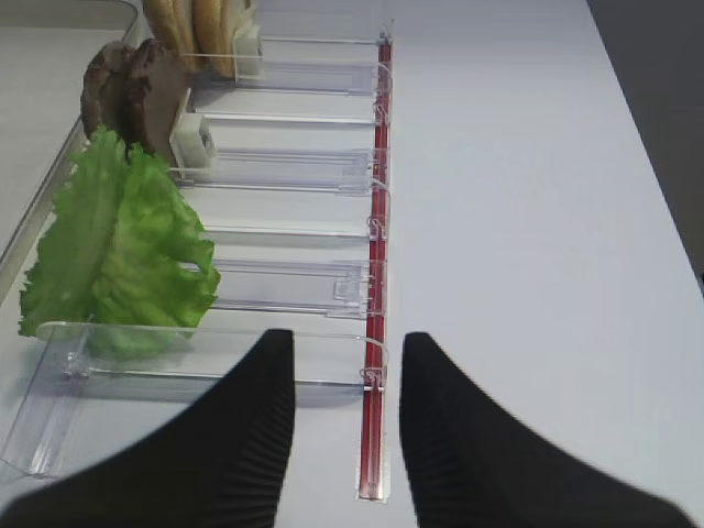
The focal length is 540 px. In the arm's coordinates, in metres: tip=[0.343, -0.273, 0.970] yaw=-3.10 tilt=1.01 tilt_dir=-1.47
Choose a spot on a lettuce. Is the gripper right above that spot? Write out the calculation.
Lettuce: at (122, 248)
Going straight down, the gripper lands at: (385, 509)
Gap right in the picture ≈ -0.129 m
Gap up in the picture ≈ 0.112 m
Picture right, in the arm's axes = (cos(yaw), sin(yaw)) = (cos(-3.10), sin(-3.10)) = (-0.999, -0.042)
Picture up, in the arm's axes = (-sin(yaw), cos(yaw)) = (0.042, -0.999)
Move = gap right × picture right + gap up × picture up = -0.129 × (-0.999, -0.042) + 0.112 × (0.042, -0.999) = (0.134, -0.106) m
Goal = tip + move = (0.343, -0.273) + (0.134, -0.106) = (0.477, -0.379) m
Length of the move = √(0.134² + (-0.106)²) = 0.171 m
Lined up (within 0.02 m)? 0.171 ≥ 0.02, so no
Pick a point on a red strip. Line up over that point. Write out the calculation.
Red strip: at (380, 220)
Going straight down, the gripper lands at: (385, 509)
Gap right in the picture ≈ 0.003 m
Gap up in the picture ≈ 0.181 m
Picture right, in the arm's axes = (cos(yaw), sin(yaw)) = (cos(-3.10), sin(-3.10)) = (-0.999, -0.042)
Picture up, in the arm's axes = (-sin(yaw), cos(yaw)) = (0.042, -0.999)
Move = gap right × picture right + gap up × picture up = 0.003 × (-0.999, -0.042) + 0.181 × (0.042, -0.999) = (0.005, -0.181) m
Goal = tip + move = (0.343, -0.273) + (0.005, -0.181) = (0.348, -0.454) m
Length of the move = √(0.005² + (-0.181)²) = 0.181 m
Lined up to begin with (within 0.02 m)? 0.181 ≥ 0.02, so no
